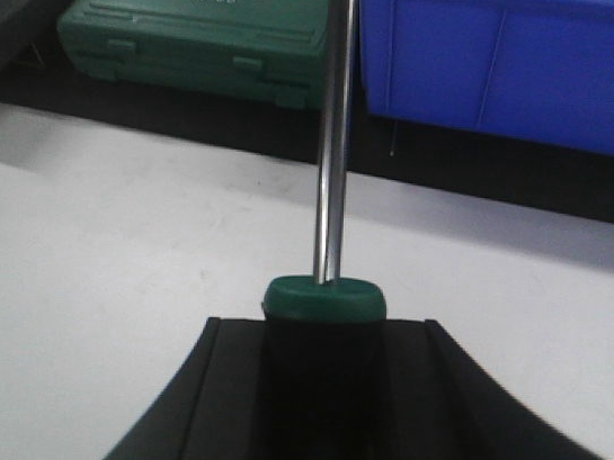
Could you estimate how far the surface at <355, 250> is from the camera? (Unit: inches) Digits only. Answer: 22.7
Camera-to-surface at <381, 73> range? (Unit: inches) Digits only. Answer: 23.0
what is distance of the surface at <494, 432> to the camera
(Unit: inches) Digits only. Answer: 2.8
